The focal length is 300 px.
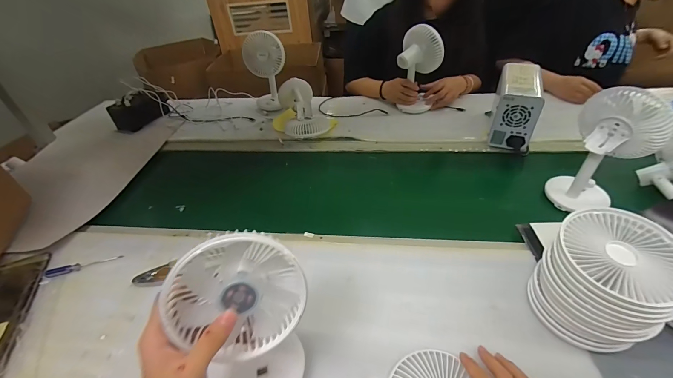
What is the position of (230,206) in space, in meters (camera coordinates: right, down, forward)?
(-0.264, 0.044, 0.757)

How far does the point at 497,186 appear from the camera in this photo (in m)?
0.824

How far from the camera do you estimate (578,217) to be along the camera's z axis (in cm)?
40.9

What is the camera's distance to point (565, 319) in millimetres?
401

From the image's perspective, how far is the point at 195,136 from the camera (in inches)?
37.91

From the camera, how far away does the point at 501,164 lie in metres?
0.801

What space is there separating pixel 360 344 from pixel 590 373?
0.964ft

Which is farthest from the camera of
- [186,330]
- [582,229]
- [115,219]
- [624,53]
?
[624,53]

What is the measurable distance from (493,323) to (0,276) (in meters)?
0.874

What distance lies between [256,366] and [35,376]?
1.130 ft

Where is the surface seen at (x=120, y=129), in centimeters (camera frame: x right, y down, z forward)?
(-72.4, -20.1, 102.1)

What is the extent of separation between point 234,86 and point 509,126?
3.790 feet

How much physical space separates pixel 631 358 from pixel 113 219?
982 mm

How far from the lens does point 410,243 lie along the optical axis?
57.1 cm

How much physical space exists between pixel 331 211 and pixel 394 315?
44.6 cm

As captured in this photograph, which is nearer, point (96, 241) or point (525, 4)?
point (96, 241)

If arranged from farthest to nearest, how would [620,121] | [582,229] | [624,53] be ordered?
[624,53] > [620,121] > [582,229]

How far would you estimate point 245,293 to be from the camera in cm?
29.7

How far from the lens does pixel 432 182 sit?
886 mm

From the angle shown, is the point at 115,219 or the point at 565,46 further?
the point at 565,46

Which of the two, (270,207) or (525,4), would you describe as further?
(525,4)

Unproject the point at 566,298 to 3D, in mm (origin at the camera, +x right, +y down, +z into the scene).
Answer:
(290, 138, 383)

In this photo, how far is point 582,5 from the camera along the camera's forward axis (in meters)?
1.001
